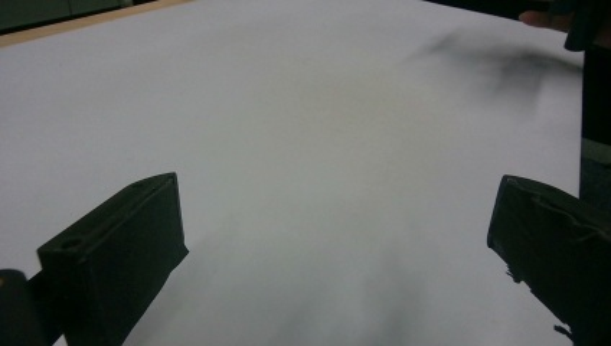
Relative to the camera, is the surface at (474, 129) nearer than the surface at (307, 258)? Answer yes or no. no
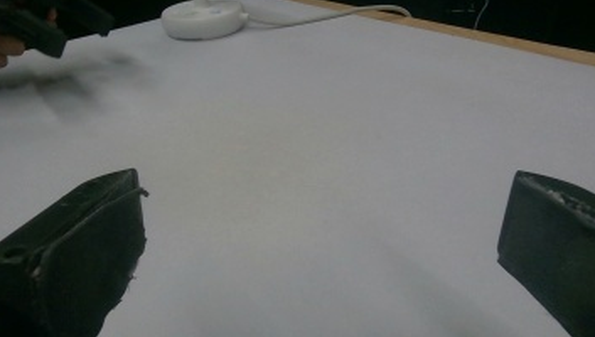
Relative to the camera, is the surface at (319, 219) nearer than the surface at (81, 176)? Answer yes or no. yes
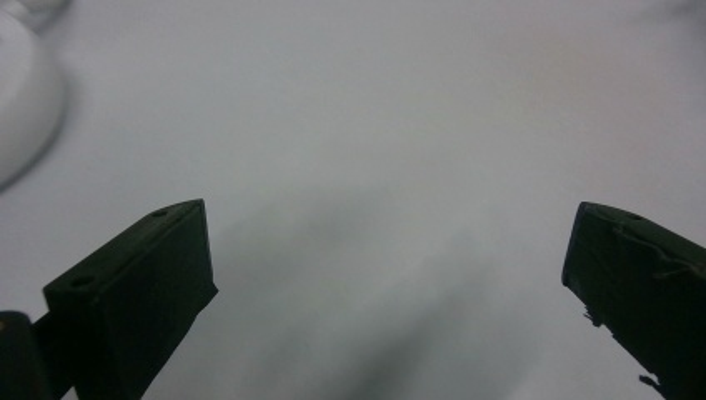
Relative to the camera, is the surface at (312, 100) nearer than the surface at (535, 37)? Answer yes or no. yes
